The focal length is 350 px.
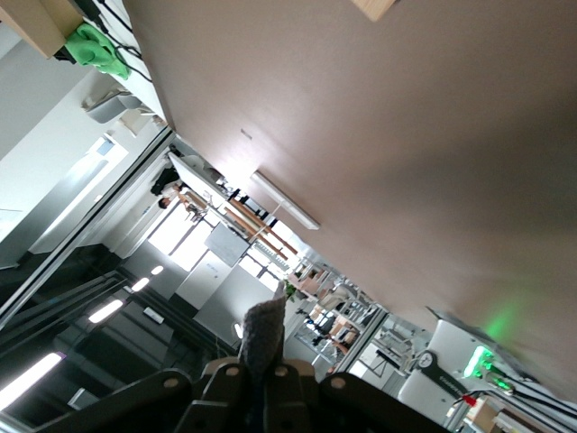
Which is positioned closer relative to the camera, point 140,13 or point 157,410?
point 157,410

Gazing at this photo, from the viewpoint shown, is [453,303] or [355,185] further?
[453,303]

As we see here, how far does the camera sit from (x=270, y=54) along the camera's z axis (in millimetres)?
396

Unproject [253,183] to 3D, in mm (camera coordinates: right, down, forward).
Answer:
(-121, -113, 1145)

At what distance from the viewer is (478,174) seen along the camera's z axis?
321 millimetres

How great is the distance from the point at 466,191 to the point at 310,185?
1.280 feet

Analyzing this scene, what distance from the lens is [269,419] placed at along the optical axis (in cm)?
8.8

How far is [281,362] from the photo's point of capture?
12.6cm

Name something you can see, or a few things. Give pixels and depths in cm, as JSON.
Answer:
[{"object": "cloth", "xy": [263, 326], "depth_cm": 13.3}]

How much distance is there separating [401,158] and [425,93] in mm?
114

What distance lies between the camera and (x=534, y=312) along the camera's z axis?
48.9 centimetres

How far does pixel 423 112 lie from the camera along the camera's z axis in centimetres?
30.2

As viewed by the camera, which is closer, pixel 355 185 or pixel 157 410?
pixel 157 410

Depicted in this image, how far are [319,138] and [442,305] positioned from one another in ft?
1.740

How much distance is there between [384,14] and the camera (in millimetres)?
245

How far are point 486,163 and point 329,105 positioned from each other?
18.1cm

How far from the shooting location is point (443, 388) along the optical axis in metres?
0.810

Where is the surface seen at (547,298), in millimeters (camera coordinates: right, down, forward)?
(317, 99, 426)
